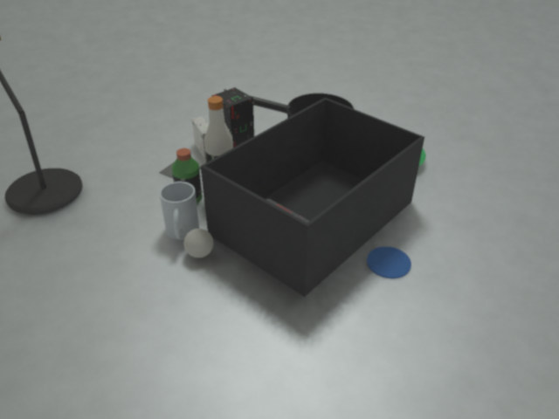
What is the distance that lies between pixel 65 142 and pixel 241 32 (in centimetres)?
89.6

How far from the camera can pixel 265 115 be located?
1.49 meters

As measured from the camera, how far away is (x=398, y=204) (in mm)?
1124

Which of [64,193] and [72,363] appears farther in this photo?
[64,193]

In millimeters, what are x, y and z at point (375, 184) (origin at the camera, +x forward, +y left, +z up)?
(985, -180, 47)

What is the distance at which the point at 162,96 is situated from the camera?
1579 mm

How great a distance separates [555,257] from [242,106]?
2.368 ft

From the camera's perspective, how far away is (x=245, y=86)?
1.63 meters

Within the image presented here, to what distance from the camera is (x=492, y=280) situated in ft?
3.25

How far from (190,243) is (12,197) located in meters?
0.45

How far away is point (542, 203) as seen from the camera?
117.5cm

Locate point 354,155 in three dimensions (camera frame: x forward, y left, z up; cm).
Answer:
(122.4, -17.5, 12.6)

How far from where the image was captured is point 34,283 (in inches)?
38.82

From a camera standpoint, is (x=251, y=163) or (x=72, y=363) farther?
(x=251, y=163)

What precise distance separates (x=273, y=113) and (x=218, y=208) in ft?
1.85

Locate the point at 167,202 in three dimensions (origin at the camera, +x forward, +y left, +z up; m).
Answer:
(1.023, 0.217, 0.015)

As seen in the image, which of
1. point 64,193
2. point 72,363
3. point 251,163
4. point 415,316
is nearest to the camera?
point 72,363

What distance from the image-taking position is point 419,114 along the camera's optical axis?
1.50 metres

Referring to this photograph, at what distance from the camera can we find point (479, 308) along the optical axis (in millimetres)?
936

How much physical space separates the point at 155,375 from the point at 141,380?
0.90 inches

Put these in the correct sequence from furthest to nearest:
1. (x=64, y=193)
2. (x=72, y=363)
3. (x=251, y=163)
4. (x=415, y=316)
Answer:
(x=64, y=193) > (x=251, y=163) > (x=415, y=316) > (x=72, y=363)

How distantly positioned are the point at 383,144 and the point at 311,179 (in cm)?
19.4
